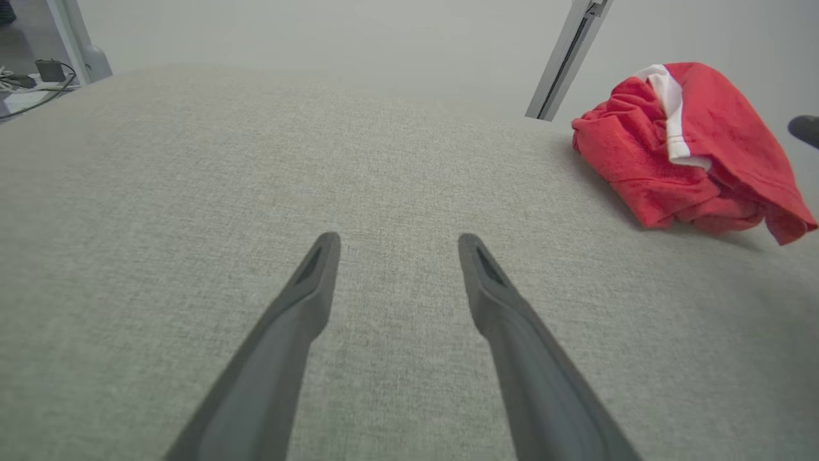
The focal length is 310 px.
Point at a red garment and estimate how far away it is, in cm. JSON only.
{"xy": [692, 162], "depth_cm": 19.9}
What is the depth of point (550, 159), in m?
0.290
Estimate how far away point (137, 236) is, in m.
0.158
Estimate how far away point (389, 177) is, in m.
0.227
